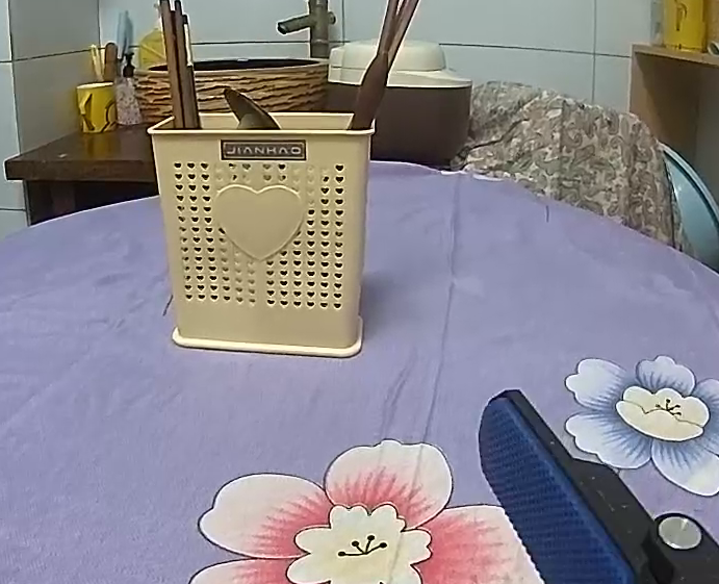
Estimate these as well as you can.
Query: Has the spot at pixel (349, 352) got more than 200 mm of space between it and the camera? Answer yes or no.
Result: Yes.
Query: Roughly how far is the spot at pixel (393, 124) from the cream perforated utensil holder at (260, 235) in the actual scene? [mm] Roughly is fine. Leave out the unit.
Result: 612
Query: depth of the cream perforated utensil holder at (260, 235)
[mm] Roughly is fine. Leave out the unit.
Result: 406
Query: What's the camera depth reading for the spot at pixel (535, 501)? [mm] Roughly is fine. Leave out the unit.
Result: 100
